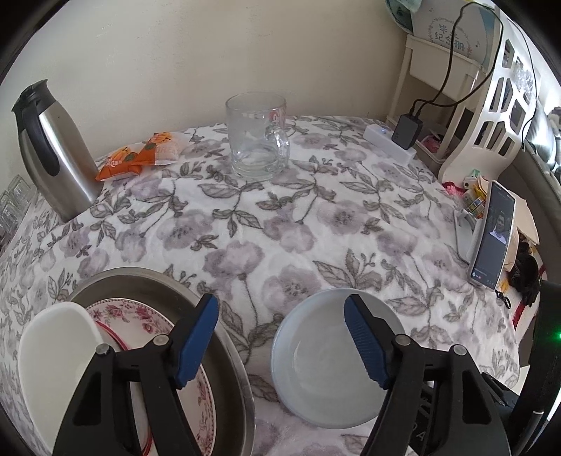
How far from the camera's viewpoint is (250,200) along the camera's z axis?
27.8cm

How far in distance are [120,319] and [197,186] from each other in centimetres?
20.6

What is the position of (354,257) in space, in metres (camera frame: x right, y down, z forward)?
(0.087, 0.019, 0.240)

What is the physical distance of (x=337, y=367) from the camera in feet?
0.54

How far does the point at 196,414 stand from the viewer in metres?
0.12

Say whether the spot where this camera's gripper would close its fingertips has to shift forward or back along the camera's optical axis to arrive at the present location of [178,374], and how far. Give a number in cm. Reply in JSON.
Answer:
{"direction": "back", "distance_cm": 7.1}

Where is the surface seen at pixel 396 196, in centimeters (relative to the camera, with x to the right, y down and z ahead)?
(18.6, -7.1, 30.4)

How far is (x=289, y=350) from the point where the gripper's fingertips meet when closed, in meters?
0.06

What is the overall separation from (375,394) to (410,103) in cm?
68.9

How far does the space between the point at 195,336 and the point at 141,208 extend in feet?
0.88

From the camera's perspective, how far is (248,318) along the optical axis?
0.660 ft

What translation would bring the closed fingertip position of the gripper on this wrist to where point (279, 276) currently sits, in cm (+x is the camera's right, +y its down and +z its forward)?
(0.1, 0.2, 9.7)

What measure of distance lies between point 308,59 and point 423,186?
372 millimetres

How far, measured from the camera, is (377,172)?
33.6 cm

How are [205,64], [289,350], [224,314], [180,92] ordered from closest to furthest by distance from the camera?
[289,350] < [224,314] < [205,64] < [180,92]

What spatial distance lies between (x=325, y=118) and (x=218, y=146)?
0.26 meters

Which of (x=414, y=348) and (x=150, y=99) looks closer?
(x=414, y=348)

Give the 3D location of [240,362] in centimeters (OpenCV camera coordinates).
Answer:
(-2.8, 8.5, 13.2)

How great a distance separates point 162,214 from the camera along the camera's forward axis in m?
0.27

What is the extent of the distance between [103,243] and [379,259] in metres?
0.38

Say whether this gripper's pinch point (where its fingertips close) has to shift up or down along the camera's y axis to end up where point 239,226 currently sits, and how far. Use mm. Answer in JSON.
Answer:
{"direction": "up", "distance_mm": 53}

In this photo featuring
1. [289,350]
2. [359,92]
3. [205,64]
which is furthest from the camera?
[359,92]

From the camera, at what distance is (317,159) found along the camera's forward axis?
340mm

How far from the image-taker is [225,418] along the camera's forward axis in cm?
10.9

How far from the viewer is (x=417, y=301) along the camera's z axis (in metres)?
0.21

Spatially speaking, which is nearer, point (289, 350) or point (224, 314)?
point (289, 350)

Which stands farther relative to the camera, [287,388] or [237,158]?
[237,158]
